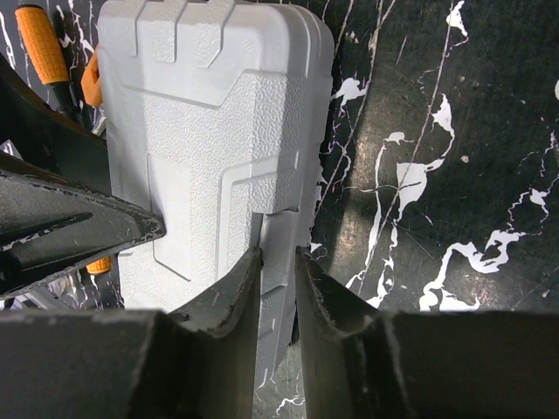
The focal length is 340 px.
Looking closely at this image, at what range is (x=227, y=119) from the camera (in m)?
0.134

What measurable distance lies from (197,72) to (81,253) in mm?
107

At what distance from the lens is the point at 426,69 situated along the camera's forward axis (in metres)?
0.132

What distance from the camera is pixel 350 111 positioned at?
0.154 meters

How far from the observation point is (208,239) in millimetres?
161

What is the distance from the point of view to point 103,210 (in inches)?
6.47

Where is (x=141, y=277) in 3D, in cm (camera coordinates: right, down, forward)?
(-8.6, 3.9, 20.7)

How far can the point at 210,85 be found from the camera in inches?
5.29

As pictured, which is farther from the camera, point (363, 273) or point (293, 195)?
point (363, 273)

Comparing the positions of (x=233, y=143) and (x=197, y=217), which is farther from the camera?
(x=197, y=217)

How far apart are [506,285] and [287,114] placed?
0.367ft

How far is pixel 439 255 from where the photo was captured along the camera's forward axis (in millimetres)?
150

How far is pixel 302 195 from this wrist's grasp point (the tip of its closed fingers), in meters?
0.030

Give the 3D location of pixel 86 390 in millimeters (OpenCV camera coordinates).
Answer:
(-17, 16, 30)

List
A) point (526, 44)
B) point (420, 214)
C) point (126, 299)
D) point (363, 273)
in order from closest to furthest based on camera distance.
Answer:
point (526, 44), point (420, 214), point (363, 273), point (126, 299)

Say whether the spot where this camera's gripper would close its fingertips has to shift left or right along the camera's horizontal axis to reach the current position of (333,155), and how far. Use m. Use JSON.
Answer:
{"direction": "right", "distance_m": 0.026}

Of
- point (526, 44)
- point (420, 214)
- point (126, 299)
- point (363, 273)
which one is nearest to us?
point (526, 44)

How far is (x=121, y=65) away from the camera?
162 mm

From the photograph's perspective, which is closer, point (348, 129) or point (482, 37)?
point (482, 37)

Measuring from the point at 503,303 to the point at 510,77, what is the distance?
0.089 metres

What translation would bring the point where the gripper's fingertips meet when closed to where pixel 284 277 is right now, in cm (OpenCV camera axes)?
(0.2, 1.2, 1.8)

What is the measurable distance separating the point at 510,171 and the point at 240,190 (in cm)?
10.4

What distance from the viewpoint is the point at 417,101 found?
138 mm

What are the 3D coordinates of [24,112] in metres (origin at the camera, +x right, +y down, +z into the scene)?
(-0.150, -0.058, 0.195)

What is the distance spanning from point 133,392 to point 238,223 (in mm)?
118

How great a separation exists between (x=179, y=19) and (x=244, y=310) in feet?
0.389

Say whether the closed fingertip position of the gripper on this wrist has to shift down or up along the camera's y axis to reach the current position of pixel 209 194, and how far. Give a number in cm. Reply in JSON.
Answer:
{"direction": "up", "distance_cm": 2.8}
